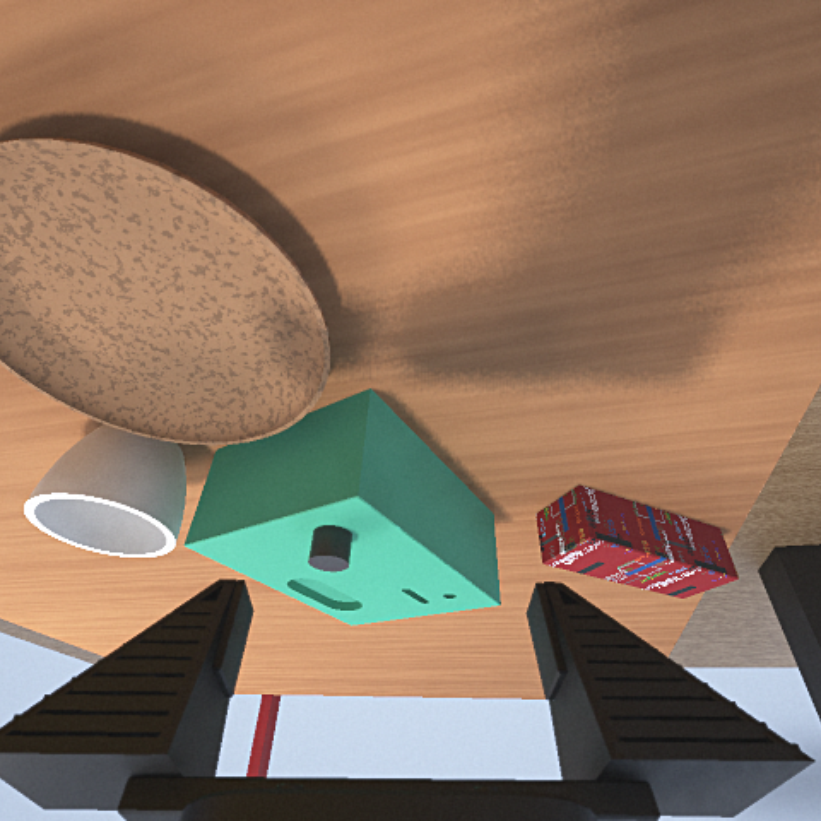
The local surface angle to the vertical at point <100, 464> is 9°.
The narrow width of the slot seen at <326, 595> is 2 cm.
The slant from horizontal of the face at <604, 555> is 0°.
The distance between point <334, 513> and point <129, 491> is 10 cm.
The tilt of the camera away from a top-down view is 51°.
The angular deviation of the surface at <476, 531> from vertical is 0°.
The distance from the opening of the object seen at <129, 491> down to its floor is 4 cm.
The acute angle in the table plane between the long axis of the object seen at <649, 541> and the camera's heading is 67°.
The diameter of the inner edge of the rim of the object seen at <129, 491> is 6 cm.
